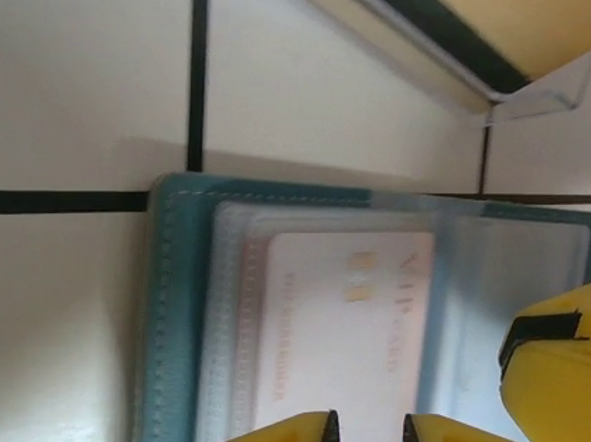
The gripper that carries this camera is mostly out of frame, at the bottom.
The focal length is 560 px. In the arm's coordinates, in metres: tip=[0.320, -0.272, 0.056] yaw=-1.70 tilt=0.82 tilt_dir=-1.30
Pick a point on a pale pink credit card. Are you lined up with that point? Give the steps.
Pale pink credit card: pixel (337, 318)
Where the gripper would land if lowered vertically: (257, 378)
Offset right in the image ≈ 0.022 m
Offset up in the image ≈ 0.008 m
Image right, in the arm's axes = (cos(yaw), sin(yaw)) = (cos(-1.70), sin(-1.70)) = (-0.129, -0.992)
Image up, in the arm's axes = (-sin(yaw), cos(yaw)) = (0.992, -0.129)
Move = offset right · image right + offset up · image up = 0.022 · (-0.129, -0.992) + 0.008 · (0.992, -0.129) = (0.005, -0.023) m
Goal = tip + move = (0.320, -0.272) + (0.005, -0.023) = (0.325, -0.295) m
Distance to move = √(0.005² + (-0.023)²) = 0.024 m
Lined up (within 0.02 m)? 0.024 ≥ 0.02, so no
